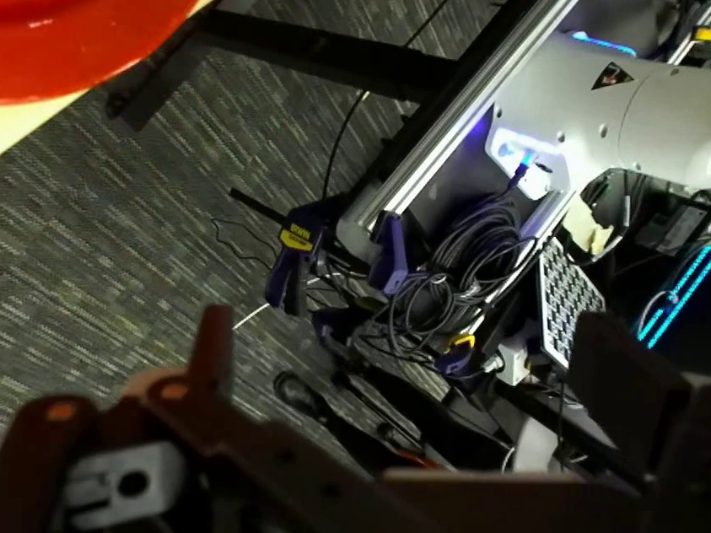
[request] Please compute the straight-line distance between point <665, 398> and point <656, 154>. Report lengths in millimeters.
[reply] 578mm or so.
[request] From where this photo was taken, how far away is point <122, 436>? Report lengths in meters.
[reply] 0.104m, roughly.
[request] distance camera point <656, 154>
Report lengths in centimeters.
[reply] Close to 64.2cm.
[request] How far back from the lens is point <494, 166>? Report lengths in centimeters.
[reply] Its depth is about 78.7cm.
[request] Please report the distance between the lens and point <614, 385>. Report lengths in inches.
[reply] Somewhere near 5.8in.
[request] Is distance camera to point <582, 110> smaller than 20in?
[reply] No
